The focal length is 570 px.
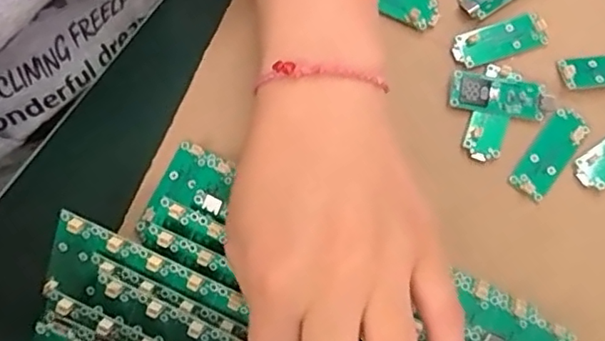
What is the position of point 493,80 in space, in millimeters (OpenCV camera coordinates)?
(99, -47, 290)

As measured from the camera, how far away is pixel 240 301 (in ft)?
0.799

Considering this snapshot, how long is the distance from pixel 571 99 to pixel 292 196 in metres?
0.178

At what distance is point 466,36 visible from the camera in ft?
0.973

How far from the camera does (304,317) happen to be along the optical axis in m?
0.192

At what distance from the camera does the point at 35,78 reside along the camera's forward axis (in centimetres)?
28.3

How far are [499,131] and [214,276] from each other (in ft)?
0.513

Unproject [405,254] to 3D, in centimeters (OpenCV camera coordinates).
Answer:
(3.6, 2.8, 19.9)

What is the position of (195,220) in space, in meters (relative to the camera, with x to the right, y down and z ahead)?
(-0.047, 0.021, 0.253)

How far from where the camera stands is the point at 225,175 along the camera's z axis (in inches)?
10.78

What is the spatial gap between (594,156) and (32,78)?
28.2 centimetres

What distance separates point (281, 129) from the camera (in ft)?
0.674

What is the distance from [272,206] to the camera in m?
0.196

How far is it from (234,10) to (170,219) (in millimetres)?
116

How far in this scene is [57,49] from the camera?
286mm

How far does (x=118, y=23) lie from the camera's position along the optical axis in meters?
0.306

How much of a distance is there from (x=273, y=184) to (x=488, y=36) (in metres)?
0.164
